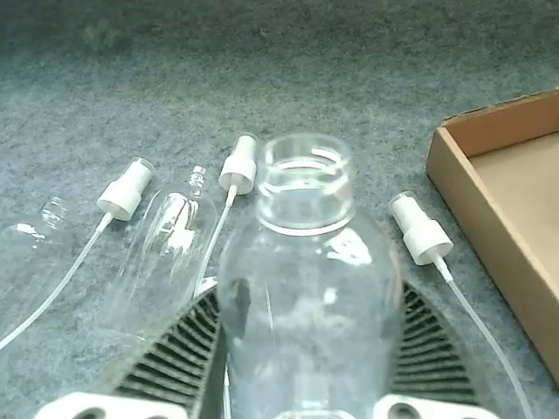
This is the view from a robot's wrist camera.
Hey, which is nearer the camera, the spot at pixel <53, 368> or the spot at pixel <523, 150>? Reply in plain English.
Between the spot at pixel <53, 368> and the spot at pixel <523, 150>, the one closer to the camera is the spot at pixel <53, 368>.
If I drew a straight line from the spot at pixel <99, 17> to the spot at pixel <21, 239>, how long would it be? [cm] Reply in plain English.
The vector from the spot at pixel <99, 17> to the spot at pixel <21, 239> has a length of 25.1 cm.
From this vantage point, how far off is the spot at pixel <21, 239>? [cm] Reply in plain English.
The picture puts the spot at pixel <21, 239> at a depth of 26.5 cm.
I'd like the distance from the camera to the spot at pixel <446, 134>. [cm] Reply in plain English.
The picture puts the spot at pixel <446, 134> at a depth of 22.7 cm.
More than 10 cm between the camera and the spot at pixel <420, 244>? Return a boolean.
true
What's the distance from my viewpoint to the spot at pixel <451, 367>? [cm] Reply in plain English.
The depth of the spot at pixel <451, 367> is 9.0 cm.
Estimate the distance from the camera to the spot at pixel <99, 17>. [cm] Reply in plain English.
The depth at the spot at pixel <99, 17> is 39.6 cm.
